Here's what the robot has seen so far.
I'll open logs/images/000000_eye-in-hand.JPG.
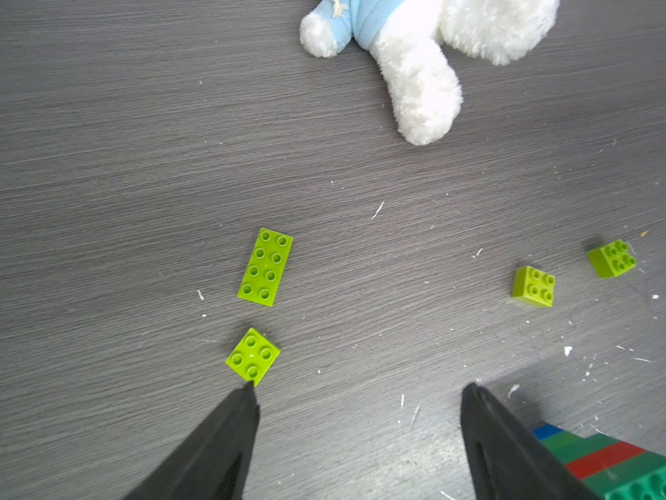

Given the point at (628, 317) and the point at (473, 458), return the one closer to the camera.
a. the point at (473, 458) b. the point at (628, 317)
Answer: a.
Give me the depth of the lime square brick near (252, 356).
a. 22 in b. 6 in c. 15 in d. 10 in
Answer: d.
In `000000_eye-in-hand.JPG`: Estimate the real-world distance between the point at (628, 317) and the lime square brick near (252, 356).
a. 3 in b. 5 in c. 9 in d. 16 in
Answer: d.
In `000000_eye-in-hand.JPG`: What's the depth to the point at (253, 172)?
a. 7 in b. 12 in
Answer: b.
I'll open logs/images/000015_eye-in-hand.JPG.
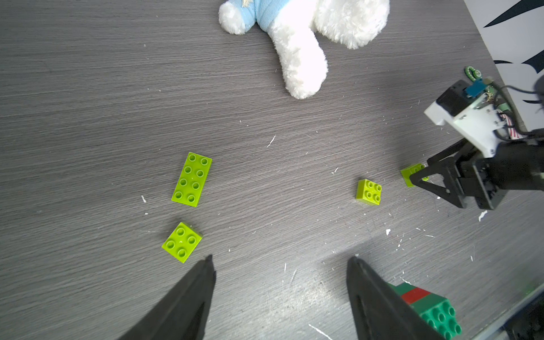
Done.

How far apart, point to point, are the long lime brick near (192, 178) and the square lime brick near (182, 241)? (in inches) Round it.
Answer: 3 in
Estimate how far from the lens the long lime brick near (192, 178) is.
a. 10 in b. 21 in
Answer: a.
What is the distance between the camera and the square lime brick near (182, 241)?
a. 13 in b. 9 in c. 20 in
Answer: b.
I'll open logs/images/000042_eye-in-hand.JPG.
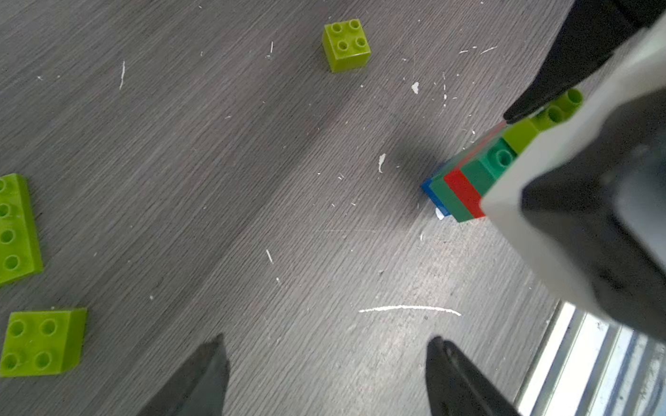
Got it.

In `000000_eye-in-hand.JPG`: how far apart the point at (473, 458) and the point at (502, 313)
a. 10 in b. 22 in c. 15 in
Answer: a.
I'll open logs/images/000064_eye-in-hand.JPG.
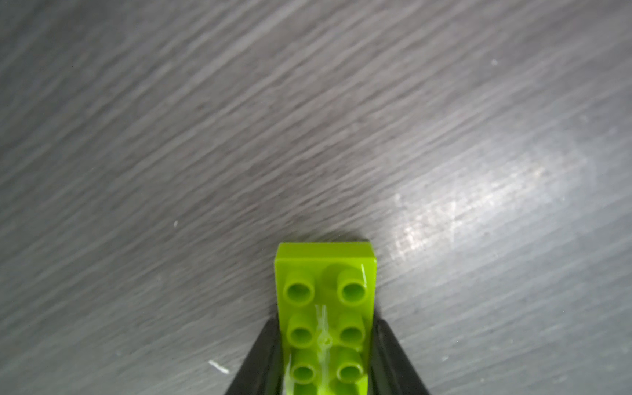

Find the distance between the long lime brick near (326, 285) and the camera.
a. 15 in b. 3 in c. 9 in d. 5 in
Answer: b.
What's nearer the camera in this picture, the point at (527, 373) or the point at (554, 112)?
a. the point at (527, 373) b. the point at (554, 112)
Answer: b.
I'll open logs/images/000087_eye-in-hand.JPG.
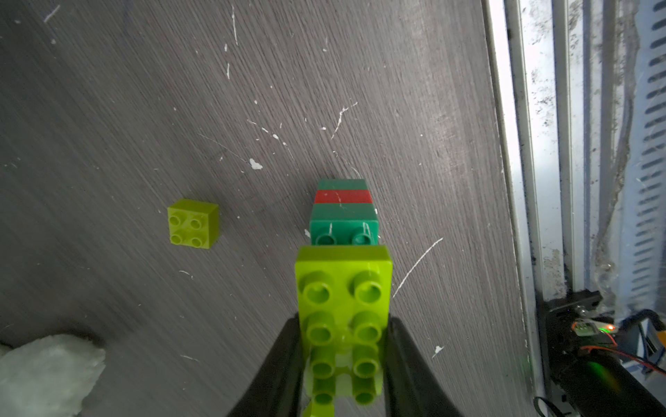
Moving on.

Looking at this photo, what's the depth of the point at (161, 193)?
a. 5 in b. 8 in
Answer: b.
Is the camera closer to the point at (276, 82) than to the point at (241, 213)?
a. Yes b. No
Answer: a.
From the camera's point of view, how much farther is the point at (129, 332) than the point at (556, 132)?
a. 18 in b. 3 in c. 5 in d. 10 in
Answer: b.
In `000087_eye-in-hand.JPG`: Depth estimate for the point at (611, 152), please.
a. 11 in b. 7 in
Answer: b.
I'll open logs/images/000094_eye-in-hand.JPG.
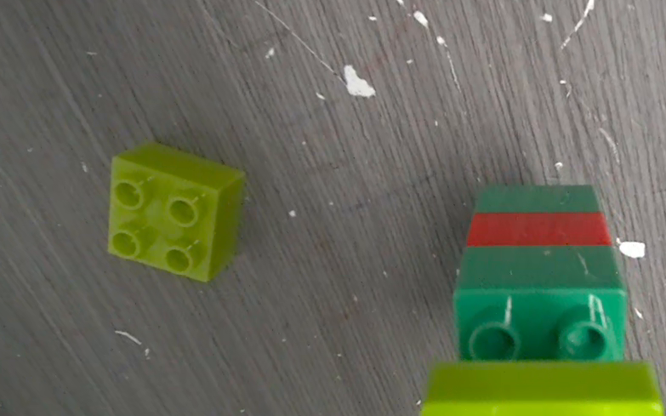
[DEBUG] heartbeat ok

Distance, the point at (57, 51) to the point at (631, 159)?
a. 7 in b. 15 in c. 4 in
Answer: a.
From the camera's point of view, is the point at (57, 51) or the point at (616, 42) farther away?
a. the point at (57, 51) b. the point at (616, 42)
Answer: a.
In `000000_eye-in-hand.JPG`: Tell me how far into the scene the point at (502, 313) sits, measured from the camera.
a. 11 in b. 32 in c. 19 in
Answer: a.
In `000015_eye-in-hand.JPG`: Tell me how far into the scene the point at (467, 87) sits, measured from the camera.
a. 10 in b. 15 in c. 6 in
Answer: a.
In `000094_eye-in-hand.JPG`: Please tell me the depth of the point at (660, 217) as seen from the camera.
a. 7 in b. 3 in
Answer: a.
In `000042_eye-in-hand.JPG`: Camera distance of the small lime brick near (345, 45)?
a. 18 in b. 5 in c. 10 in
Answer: c.
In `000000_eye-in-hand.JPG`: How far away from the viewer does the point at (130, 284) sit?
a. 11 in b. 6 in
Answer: a.
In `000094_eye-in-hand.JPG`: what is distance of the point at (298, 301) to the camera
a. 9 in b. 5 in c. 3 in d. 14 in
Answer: a.
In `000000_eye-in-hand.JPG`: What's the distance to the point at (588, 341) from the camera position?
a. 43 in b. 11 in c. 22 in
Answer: b.
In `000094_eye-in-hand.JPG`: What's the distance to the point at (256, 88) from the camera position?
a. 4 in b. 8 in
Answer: b.
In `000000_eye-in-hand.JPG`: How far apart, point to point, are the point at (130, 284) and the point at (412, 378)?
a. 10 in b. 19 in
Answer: a.
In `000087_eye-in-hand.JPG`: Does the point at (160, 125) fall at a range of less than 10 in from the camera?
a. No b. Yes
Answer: b.
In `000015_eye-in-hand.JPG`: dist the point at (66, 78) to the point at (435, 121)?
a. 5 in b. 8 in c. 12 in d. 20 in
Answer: d.
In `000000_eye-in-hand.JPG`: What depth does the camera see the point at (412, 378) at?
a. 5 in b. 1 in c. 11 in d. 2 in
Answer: c.
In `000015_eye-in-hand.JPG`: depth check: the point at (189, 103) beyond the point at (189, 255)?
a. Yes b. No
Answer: a.
